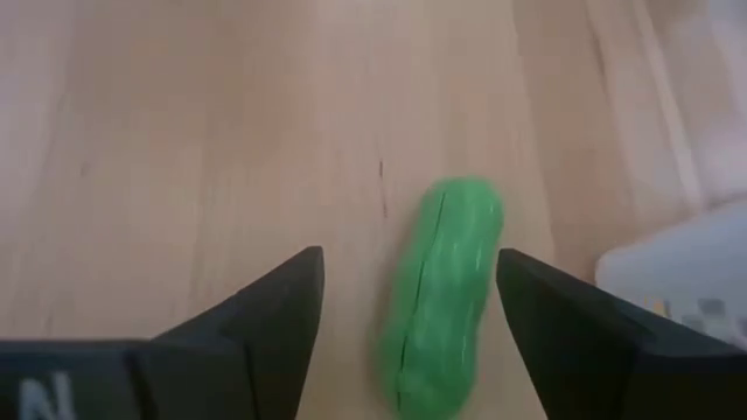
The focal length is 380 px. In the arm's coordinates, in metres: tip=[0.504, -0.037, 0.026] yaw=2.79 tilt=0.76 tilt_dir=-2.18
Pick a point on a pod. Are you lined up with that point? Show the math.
Pod: pixel (444, 292)
Where the gripper would land if it went straight down: (392, 281)
Error right in the picture ~ 0.014 m
Error up in the picture ~ -0.004 m
Picture right, in the arm's axes = (cos(yaw), sin(yaw)) = (cos(2.79), sin(2.79)) = (-0.939, 0.344)
Picture up, in the arm's axes = (-sin(yaw), cos(yaw)) = (-0.344, -0.939)
Move = error right * picture right + error up * picture up = 0.014 * (-0.939, 0.344) + (-0.004) * (-0.344, -0.939) = (-0.012, 0.009) m
Goal = tip + move = (0.504, -0.037) + (-0.012, 0.009) = (0.492, -0.028) m
Length of the move = sqrt((-0.012)**2 + 0.009**2) = 0.015 m
Lined up (within 0.02 m)? 0.015 < 0.02, so yes
